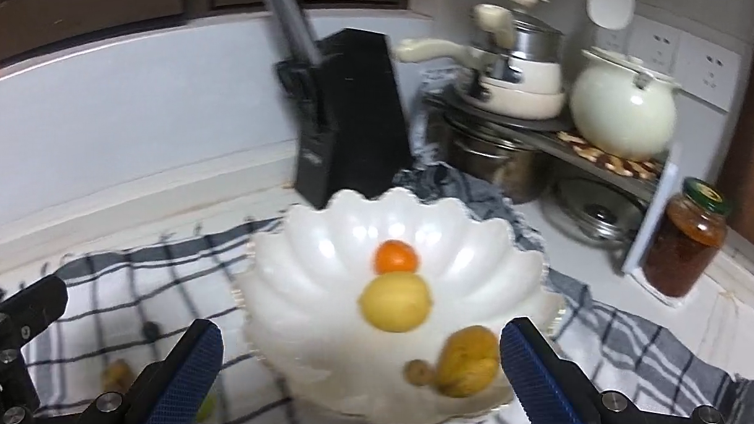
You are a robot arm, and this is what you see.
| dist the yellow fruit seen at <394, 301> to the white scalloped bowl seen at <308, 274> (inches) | 4.2 |
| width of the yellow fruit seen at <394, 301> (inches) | 2.6 |
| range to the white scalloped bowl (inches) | 15.2 |
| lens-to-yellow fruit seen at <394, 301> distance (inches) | 12.6 |
